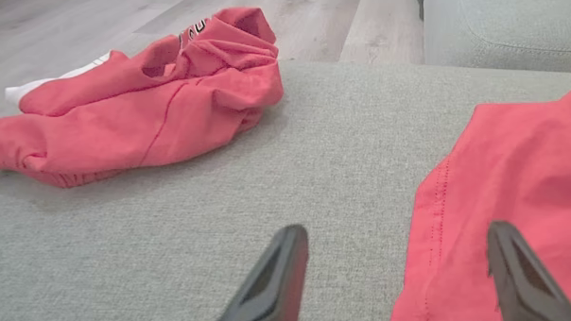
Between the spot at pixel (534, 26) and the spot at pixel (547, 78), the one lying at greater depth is the spot at pixel (534, 26).
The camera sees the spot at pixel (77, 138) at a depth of 31.3 centimeters.
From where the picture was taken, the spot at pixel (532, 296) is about 7.2 centimeters away.
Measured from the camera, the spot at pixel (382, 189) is 27.3 centimeters away.
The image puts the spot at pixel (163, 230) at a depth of 27.0 centimeters.
